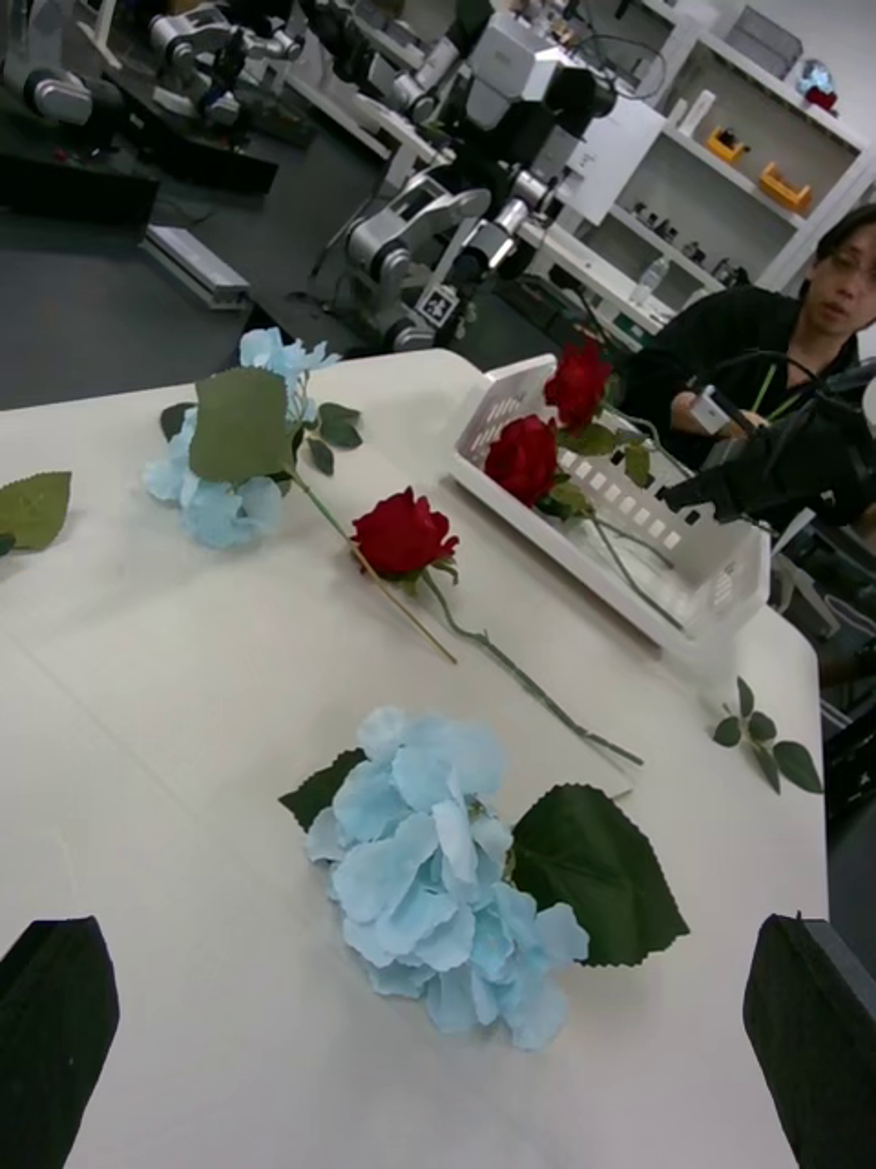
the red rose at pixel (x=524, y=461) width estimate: 8 cm.
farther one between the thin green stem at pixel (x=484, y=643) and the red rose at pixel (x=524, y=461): The red rose.
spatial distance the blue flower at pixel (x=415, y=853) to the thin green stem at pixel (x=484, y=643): 28 cm.
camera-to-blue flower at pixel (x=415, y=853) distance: 35 cm.
